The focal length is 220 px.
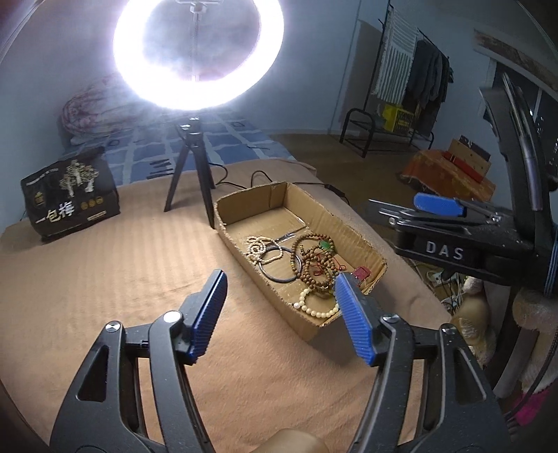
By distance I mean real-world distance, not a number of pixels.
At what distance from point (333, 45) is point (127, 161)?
1864mm

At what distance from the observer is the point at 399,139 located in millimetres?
2368

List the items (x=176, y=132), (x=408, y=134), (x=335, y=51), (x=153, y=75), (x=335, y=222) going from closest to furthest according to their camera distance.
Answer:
1. (x=153, y=75)
2. (x=335, y=222)
3. (x=176, y=132)
4. (x=335, y=51)
5. (x=408, y=134)

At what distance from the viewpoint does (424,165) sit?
1.274 m

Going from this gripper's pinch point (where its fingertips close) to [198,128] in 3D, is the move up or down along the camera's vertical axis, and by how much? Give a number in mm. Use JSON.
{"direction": "up", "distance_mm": 191}

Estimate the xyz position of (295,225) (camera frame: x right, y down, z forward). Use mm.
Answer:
(30, 10, 414)

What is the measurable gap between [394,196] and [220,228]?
4.259 feet

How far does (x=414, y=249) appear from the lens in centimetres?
9.8

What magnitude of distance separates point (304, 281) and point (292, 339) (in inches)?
3.57

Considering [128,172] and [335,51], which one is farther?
[335,51]

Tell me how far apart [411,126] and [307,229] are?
2233mm

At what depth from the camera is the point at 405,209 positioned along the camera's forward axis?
0.430 feet

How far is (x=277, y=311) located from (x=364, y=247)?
0.171 m

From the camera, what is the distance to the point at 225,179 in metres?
0.519

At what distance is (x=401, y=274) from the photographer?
365 millimetres

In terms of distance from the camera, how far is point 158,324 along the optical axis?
0.220 feet

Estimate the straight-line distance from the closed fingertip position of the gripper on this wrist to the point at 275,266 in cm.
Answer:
21.1

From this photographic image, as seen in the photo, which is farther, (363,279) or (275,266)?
(275,266)

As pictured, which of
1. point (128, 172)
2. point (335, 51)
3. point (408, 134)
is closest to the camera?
point (128, 172)

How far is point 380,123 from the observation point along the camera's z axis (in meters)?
1.683

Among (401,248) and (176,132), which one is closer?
(401,248)

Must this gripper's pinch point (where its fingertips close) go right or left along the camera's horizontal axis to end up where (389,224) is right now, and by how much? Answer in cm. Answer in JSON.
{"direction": "right", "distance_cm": 7.8}

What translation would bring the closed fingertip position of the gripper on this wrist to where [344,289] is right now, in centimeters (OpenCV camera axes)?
(3.3, 0.0, -3.0)

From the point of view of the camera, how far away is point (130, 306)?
0.237 m

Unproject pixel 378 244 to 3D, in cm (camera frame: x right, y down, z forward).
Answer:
(21.2, 5.3, 42.5)

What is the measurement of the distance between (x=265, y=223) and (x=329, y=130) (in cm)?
195.9

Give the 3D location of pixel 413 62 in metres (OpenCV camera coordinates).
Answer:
(1.295, -1.526, 1.347)
